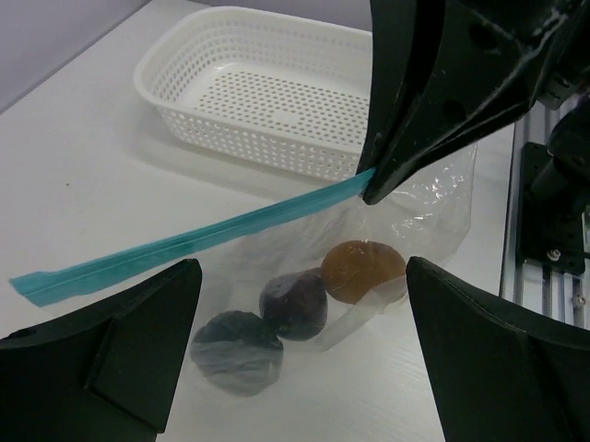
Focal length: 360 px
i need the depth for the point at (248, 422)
30.9cm

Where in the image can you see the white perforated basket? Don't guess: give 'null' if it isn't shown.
(259, 101)

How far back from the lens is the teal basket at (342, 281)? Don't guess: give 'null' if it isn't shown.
null

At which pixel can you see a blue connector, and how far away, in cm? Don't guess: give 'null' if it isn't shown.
null

